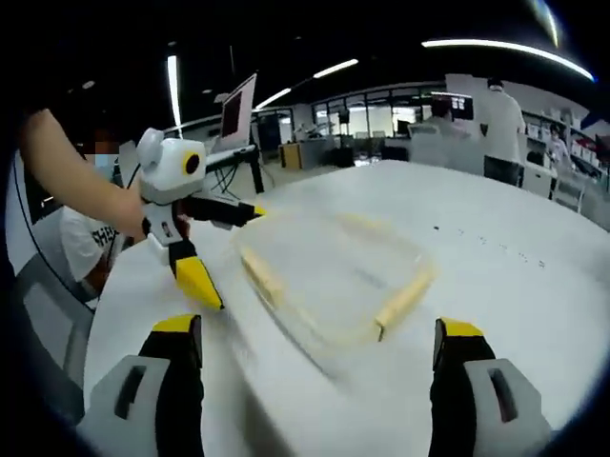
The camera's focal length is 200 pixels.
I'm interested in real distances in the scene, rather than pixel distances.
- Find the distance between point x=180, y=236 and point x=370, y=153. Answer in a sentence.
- The vector from point x=180, y=236 to point x=370, y=153 has a length of 203 inches.
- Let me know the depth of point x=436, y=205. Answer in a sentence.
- From the look of it, point x=436, y=205 is 15 inches from the camera.
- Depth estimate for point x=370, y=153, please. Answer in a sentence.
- From where the picture was taken, point x=370, y=153 is about 183 inches away.
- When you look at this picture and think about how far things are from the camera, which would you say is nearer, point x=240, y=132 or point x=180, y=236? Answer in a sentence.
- In this photo, of point x=240, y=132 and point x=180, y=236, the one closer to the camera is point x=180, y=236.
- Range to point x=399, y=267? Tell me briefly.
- Point x=399, y=267 lies at roughly 9 inches from the camera.
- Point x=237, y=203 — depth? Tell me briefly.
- The camera's distance to point x=237, y=203 comes out to 10 inches.
